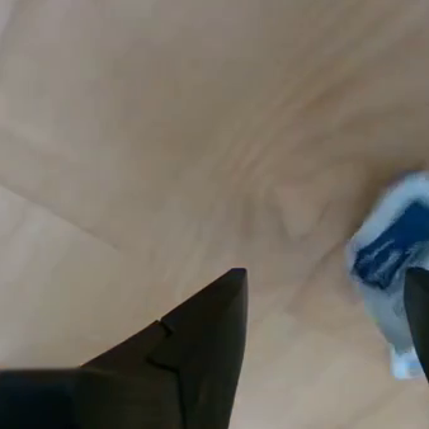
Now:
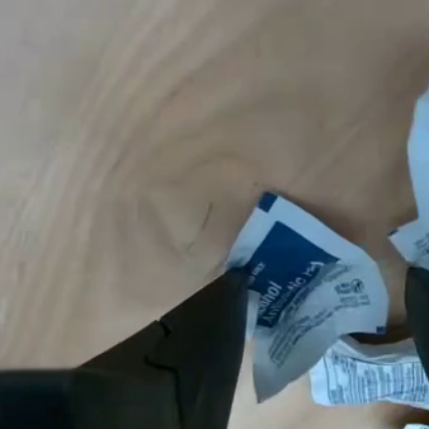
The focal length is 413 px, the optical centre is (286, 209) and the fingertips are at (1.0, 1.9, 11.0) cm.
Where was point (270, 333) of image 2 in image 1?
[387, 293]
